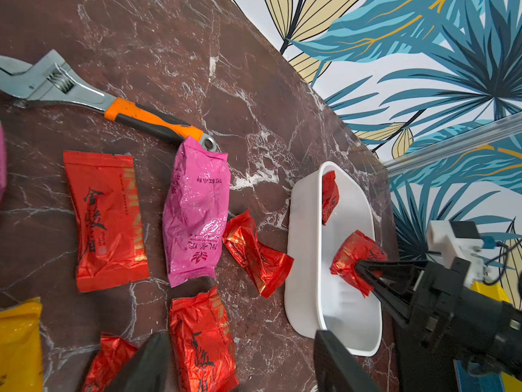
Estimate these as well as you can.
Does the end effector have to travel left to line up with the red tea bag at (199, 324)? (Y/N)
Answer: Y
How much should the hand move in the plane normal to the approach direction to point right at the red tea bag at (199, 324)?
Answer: The alignment correction needed for the red tea bag at (199, 324) in the gripper's frame is 3.9 centimetres left and 11.0 centimetres down.
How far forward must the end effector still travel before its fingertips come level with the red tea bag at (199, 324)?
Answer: The gripper's remaining advance to be level with the red tea bag at (199, 324) is 9.3 centimetres.
